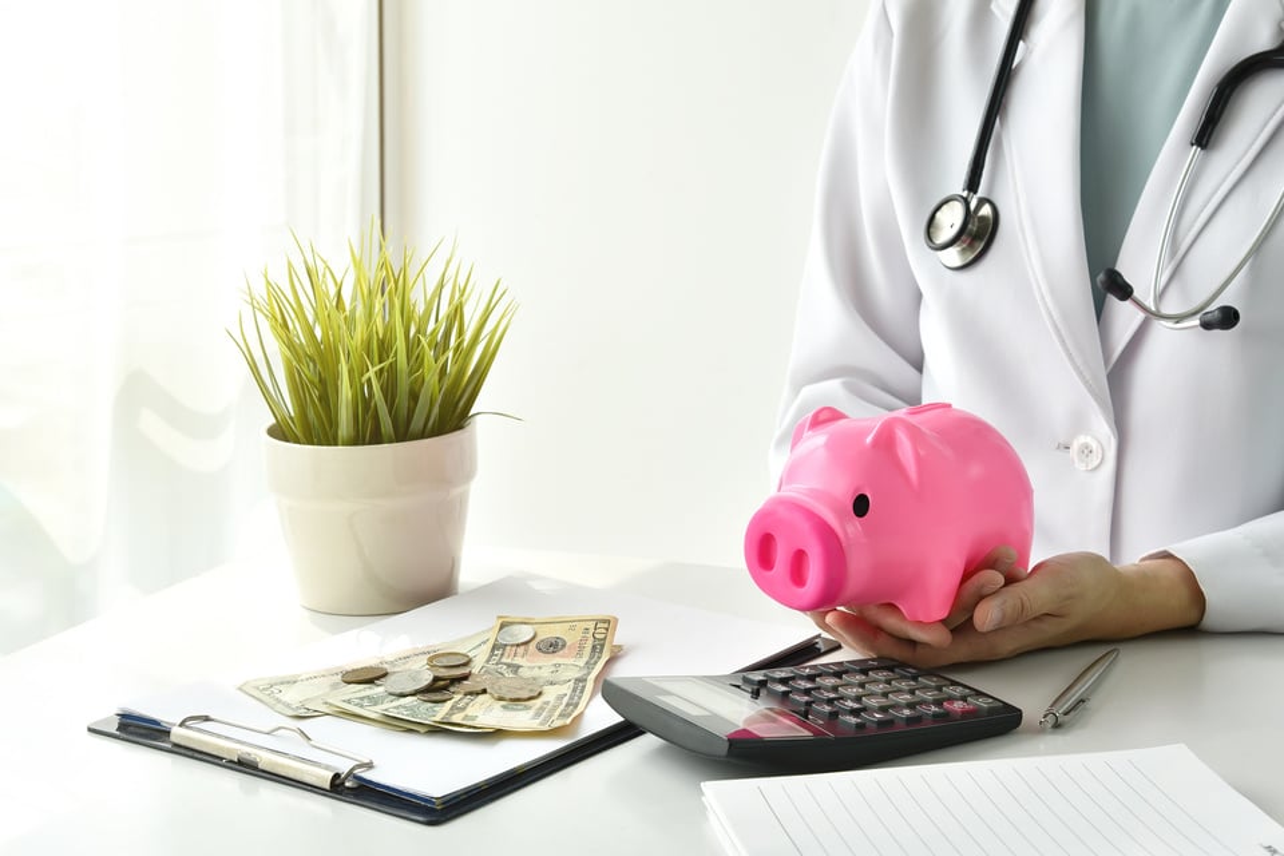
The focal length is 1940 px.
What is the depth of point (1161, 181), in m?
1.209
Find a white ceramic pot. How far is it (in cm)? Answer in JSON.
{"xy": [372, 518], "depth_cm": 107.8}
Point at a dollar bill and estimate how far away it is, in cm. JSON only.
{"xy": [331, 684], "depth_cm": 95.3}
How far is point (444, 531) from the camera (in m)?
1.108
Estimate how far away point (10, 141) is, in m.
1.409
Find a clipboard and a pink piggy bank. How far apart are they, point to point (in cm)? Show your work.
Clipboard: at (474, 757), depth ~ 87.6 cm
Pink piggy bank: at (890, 511), depth ~ 94.4 cm
Difference across the image ~ 22.4 cm
Depth difference = 94.4 - 87.6 = 6.8 cm
Total distance = sqrt(difference across the image**2 + depth difference**2) = sqrt(22.4**2 + 6.8**2) = 23.4 cm
